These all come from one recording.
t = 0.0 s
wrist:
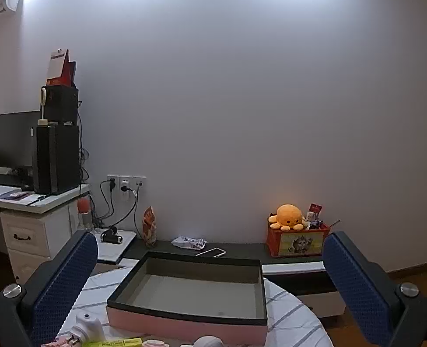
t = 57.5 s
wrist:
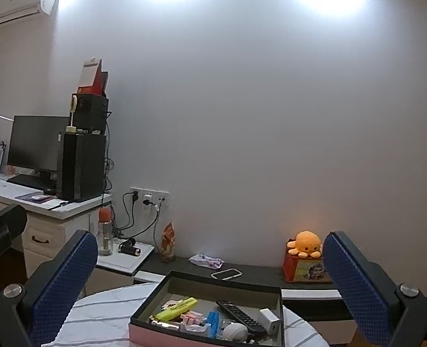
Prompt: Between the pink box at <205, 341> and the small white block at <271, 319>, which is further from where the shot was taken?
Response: The small white block is the more distant one.

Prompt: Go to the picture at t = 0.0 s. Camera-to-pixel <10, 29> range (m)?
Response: 1.4 m or so.

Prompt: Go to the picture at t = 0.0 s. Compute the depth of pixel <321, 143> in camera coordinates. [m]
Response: Approximately 1.5 m.

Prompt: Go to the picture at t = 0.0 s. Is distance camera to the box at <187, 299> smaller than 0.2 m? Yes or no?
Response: no

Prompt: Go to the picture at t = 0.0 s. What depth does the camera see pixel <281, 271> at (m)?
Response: 1.2 m from the camera.

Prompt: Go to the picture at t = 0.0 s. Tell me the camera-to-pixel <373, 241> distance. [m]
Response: Around 1.6 m.

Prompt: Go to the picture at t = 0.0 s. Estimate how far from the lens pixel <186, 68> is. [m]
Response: Roughly 1.5 m from the viewpoint.

